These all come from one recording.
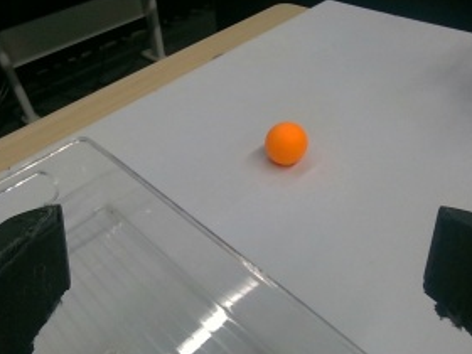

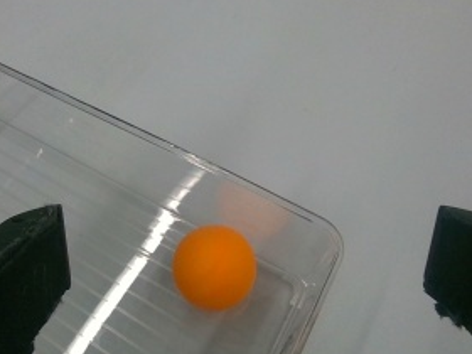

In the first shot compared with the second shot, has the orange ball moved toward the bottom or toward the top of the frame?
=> Toward the top
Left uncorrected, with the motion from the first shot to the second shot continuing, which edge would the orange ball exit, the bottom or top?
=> Bottom
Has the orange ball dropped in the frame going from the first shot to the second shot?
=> Yes
